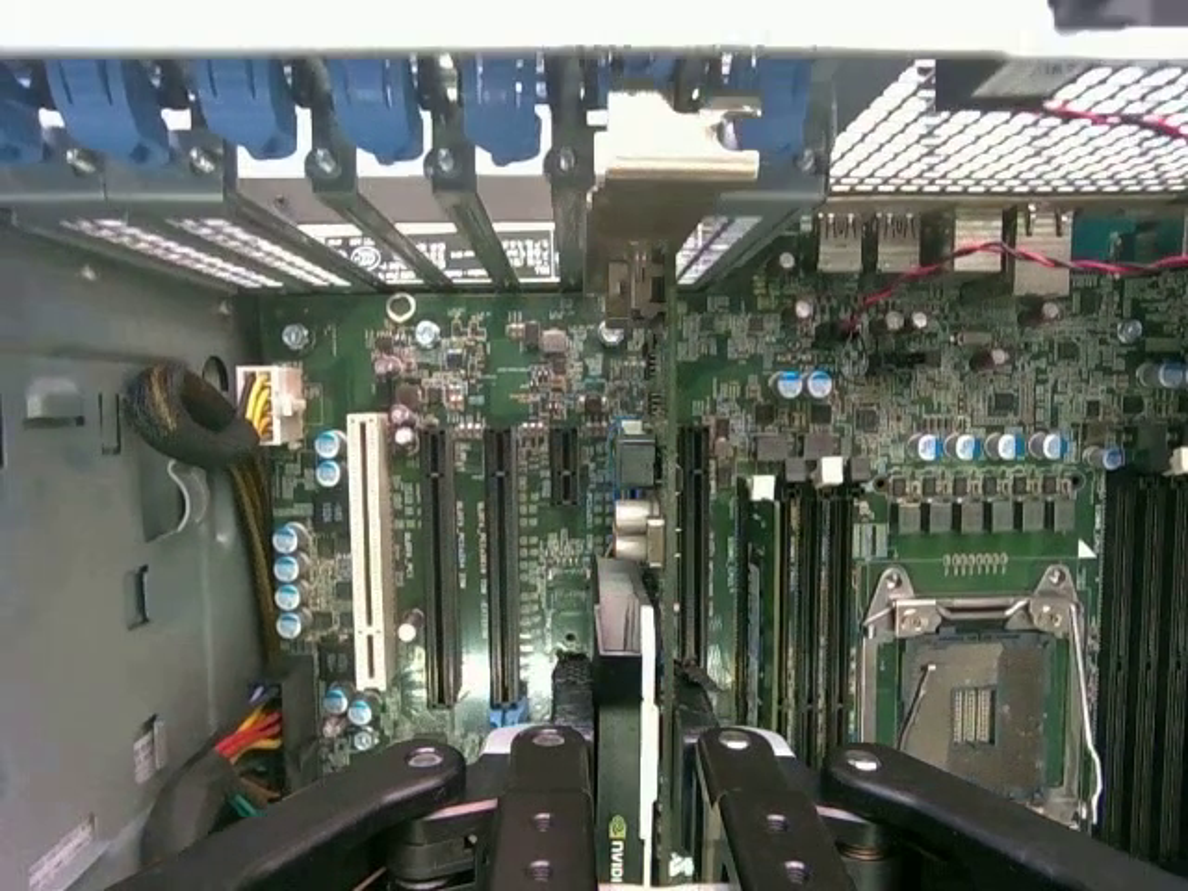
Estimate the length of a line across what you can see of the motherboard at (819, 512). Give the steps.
Real size ~ 28.4 cm
Edge pixels: (272, 470), (1132, 536)
Apparent size = sqrt((1132 - 272)**2 + (536 - 470)**2) = 863 px
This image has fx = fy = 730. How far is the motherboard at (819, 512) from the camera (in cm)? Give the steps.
Distance = focal length * real size / apparent size = 730 * 28.4 / 863 = 24.0 cm
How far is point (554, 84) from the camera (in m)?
0.12
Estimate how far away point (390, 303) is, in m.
0.23
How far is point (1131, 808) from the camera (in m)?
0.25
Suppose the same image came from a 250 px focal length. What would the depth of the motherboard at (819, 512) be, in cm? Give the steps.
Distance = focal length * real size / apparent size = 250 * 28.4 / 863 = 8.2 cm
